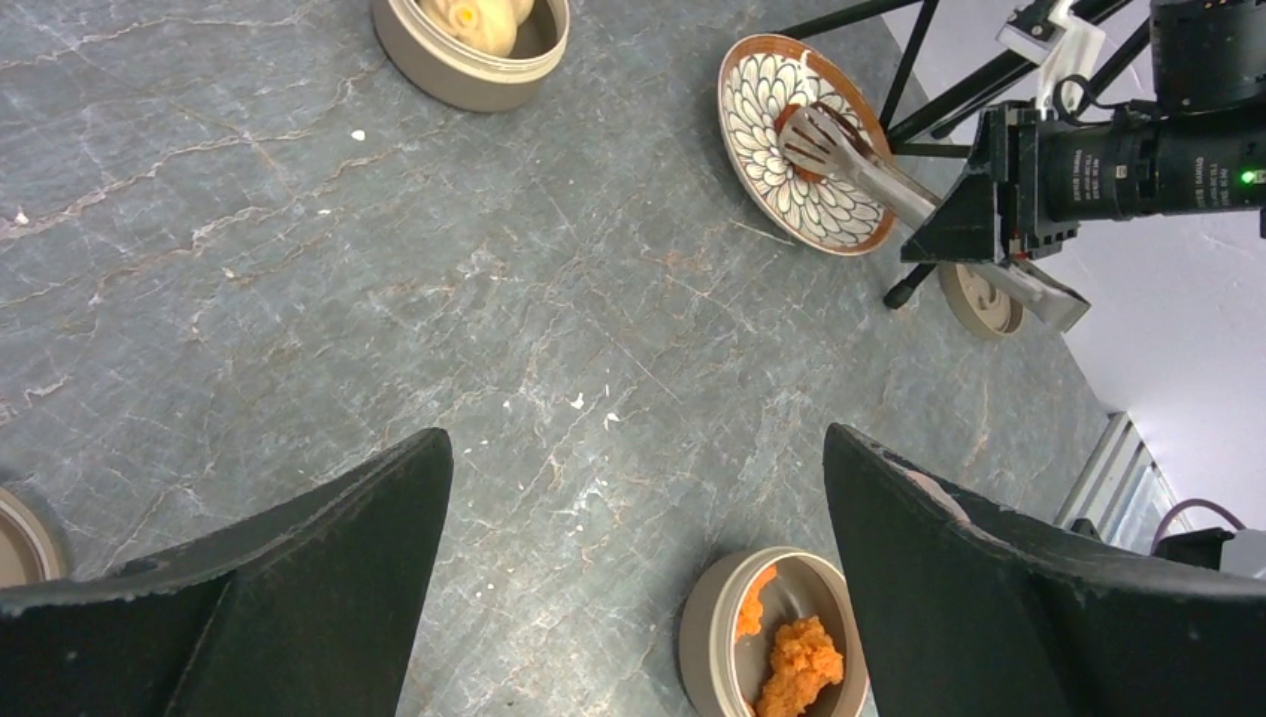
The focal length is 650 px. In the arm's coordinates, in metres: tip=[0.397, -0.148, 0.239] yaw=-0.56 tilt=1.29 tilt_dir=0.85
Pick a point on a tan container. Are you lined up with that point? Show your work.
Tan container: at (485, 82)
Spot straight below the gripper: (432, 534)
Error right in the image ≈ -0.006 m (measured in the arm's xy plane; from this camera angle, the point appears right of the landing spot)
Error up in the image ≈ 0.257 m
Image right, in the arm's axes = (cos(yaw), sin(yaw)) = (cos(-0.56), sin(-0.56)) = (0.847, -0.531)
Image up, in the arm's axes = (-sin(yaw), cos(yaw)) = (0.531, 0.847)
Move = error right × image right + error up × image up = -0.006 × (0.847, -0.531) + 0.257 × (0.531, 0.847) = (0.131, 0.221) m
New position = tip + move = (0.397, -0.148) + (0.131, 0.221) = (0.528, 0.073) m
Length of the move = √(0.131² + 0.221²) = 0.257 m
Lined up (within 0.02 m)? 0.257 ≥ 0.02, so no
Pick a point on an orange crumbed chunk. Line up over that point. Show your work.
Orange crumbed chunk: at (806, 663)
Spot straight below the gripper: (432, 534)
Error right in the image ≈ 0.227 m
Error up in the image ≈ -0.070 m
Image right, in the arm's axes = (cos(yaw), sin(yaw)) = (cos(-0.56), sin(-0.56)) = (0.847, -0.531)
Image up, in the arm's axes = (-sin(yaw), cos(yaw)) = (0.531, 0.847)
Move = error right × image right + error up × image up = 0.227 × (0.847, -0.531) + (-0.070) × (0.531, 0.847) = (0.155, -0.180) m
New position = tip + move = (0.397, -0.148) + (0.155, -0.180) = (0.552, -0.328) m
Length of the move = √(0.155² + (-0.180)²) = 0.238 m
Already lined up (within 0.02 m)? 0.238 ≥ 0.02, so no
